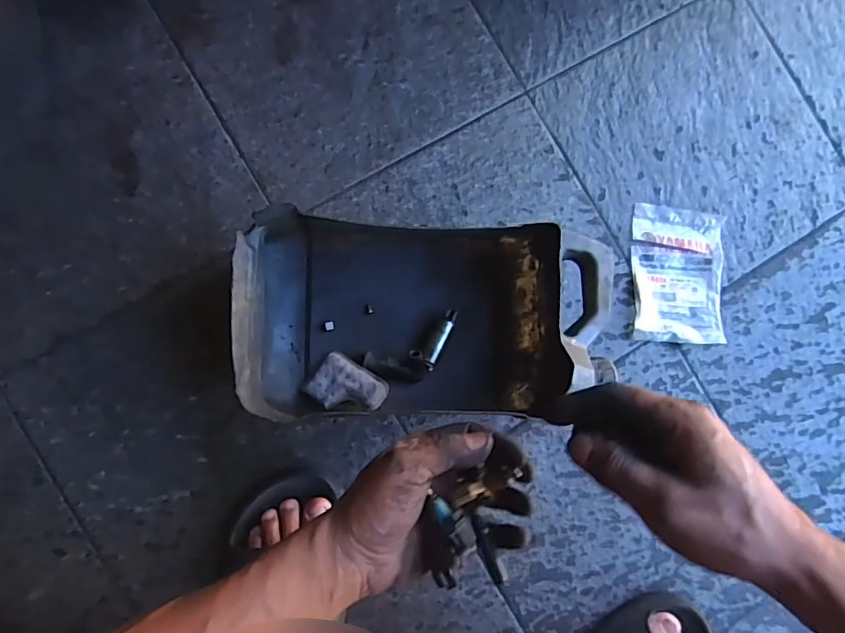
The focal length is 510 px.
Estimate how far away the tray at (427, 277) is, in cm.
48.1
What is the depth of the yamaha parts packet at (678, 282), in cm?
56.2
